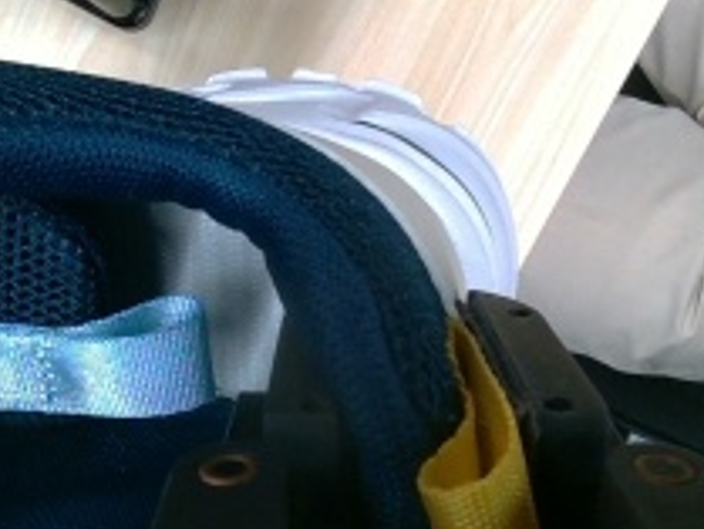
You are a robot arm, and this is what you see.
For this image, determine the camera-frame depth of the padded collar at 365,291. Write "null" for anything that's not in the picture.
8.4 centimeters
